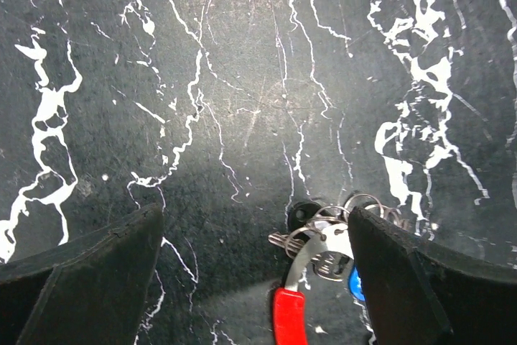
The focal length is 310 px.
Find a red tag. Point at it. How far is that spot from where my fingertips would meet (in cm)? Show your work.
Where the fingertips would meet: pixel (254, 212), depth ≈ 14.9 cm
Red tag: pixel (289, 300), depth ≈ 17.5 cm
Ahead = object depth - fingertip depth = 17.5 - 14.9 = 2.6 cm
Right of the fingertips ≈ 1.9 cm
Down from the fingertips ≈ 5.3 cm
Straight-line distance = √(ahead² + right² + down²) = √(2.6² + 1.9² + 5.3²) = 6.2 cm
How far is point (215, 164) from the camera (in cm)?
17.0
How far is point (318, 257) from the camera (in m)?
0.182
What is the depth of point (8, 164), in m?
0.152
